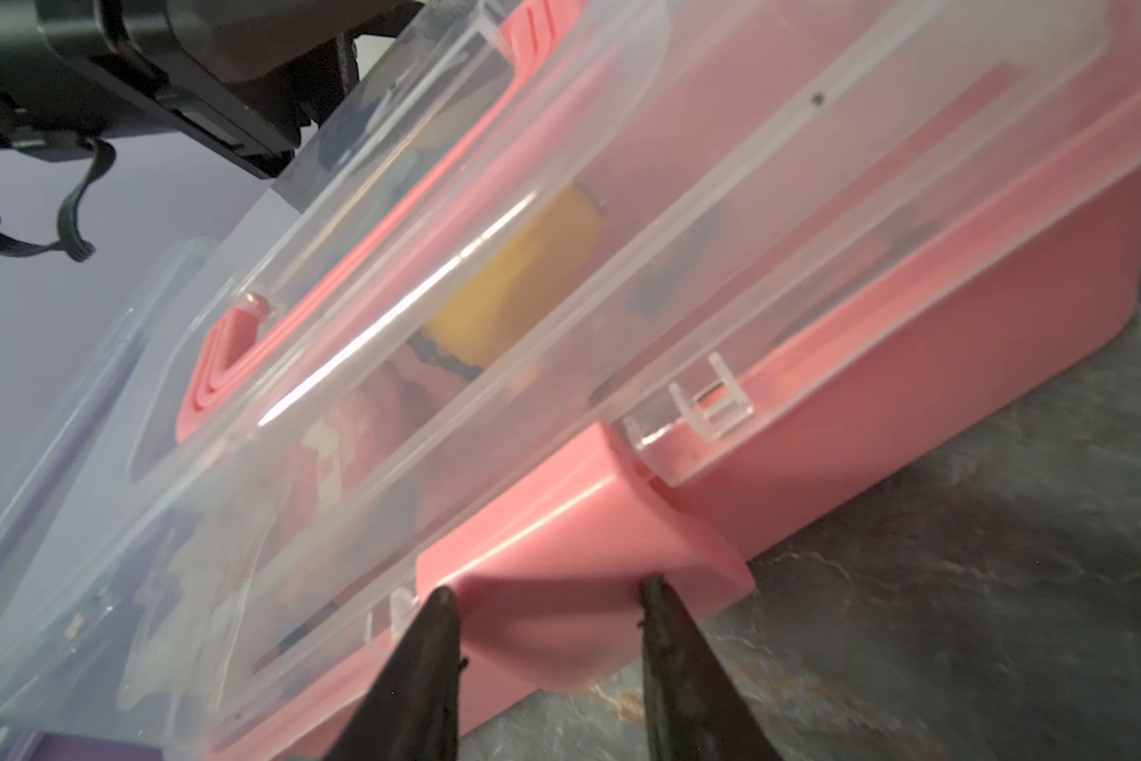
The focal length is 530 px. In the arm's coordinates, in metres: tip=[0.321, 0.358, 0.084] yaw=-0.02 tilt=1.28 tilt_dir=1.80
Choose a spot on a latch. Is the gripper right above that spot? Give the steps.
Latch: pixel (565, 513)
Going straight down, the gripper lands at: (547, 623)
Error right in the image ≈ 0.015 m
Error up in the image ≈ 0.010 m
Image right, in the arm's axes = (cos(yaw), sin(yaw)) = (cos(-0.02), sin(-0.02)) = (1.000, -0.020)
Image up, in the arm's axes = (-sin(yaw), cos(yaw)) = (0.020, 1.000)
Move = error right · image right + error up · image up = 0.015 · (1.000, -0.020) + 0.010 · (0.020, 1.000) = (0.015, 0.010) m
New position = tip + move = (0.321, 0.358) + (0.015, 0.010) = (0.336, 0.368) m
Length of the move = √(0.015² + 0.010²) = 0.018 m
Lined up (within 0.02 m)? 0.018 < 0.02, so yes
